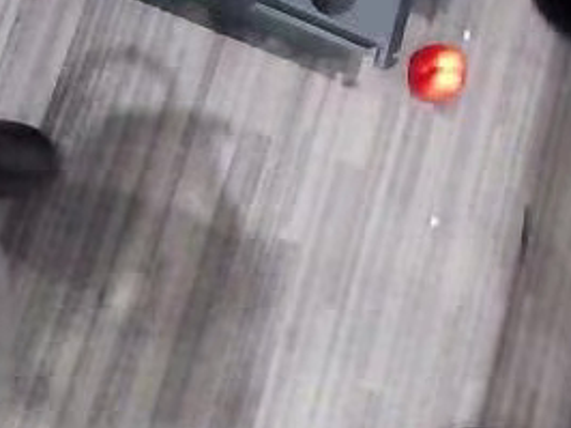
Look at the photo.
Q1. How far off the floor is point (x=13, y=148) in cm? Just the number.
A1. 2

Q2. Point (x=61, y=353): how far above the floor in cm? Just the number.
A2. 0

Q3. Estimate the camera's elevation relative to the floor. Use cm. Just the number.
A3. 62

